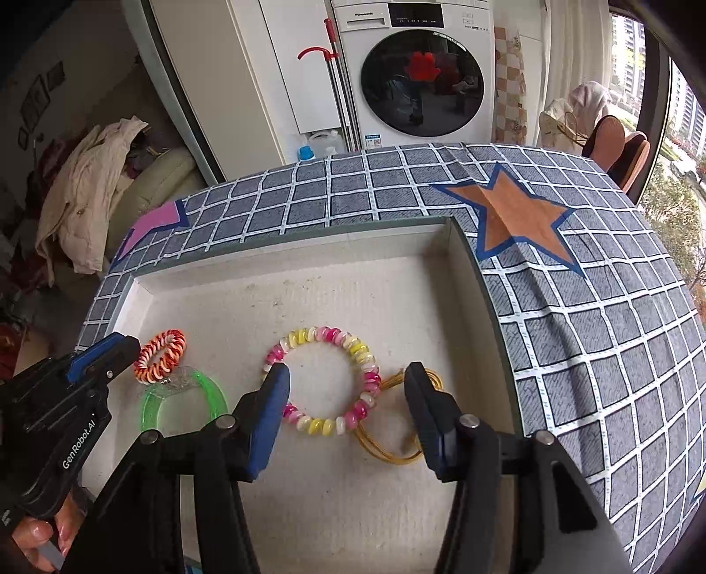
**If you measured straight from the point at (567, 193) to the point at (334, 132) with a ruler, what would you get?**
Approximately 109.1 cm.

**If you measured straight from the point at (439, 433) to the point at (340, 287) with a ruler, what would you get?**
Approximately 13.4 cm.

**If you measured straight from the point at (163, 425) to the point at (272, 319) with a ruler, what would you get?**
Approximately 11.7 cm.

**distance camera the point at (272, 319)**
Its depth is about 18.3 cm.

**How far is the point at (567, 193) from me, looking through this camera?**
Roughly 21.1 cm.

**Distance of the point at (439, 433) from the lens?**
6.7 cm or so.

